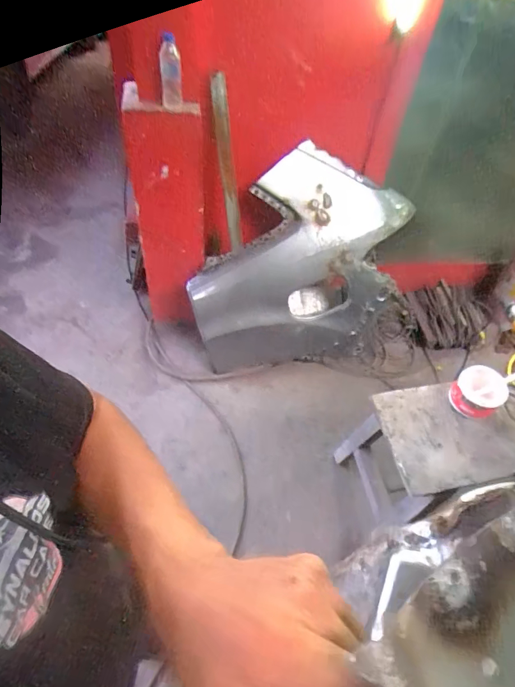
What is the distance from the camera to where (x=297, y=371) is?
5.511 feet

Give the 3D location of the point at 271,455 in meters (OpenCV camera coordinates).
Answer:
(0.054, 0.439, 1.579)

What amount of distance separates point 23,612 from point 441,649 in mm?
225

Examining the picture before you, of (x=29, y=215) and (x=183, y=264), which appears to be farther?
(x=29, y=215)

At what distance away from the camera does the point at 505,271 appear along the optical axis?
6.160 feet

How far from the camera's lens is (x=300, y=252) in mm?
1534

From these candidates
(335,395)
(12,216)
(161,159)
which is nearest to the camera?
(161,159)

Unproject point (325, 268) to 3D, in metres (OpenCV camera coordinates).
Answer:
(0.256, -0.284, 1.526)

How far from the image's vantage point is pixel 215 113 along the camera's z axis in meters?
1.145

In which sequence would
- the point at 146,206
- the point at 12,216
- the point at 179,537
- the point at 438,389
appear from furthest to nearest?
the point at 12,216
the point at 146,206
the point at 438,389
the point at 179,537

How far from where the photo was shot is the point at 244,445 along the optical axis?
1599 mm

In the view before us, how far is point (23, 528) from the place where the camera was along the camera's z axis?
0.803 feet

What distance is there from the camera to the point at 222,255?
60.02 inches

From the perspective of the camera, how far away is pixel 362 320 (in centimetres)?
160.4

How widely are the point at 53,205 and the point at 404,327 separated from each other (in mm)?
2097

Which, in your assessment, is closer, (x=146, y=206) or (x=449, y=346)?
(x=146, y=206)

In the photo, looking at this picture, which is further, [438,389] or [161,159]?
[161,159]

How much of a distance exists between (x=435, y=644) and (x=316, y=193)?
149.6 cm

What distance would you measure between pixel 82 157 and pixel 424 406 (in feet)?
7.598

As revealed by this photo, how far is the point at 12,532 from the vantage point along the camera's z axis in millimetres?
239

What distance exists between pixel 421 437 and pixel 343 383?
77.7 centimetres

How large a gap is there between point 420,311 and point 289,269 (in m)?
0.641

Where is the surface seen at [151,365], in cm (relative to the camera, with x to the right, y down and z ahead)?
(-46.2, 9.7, 175.9)
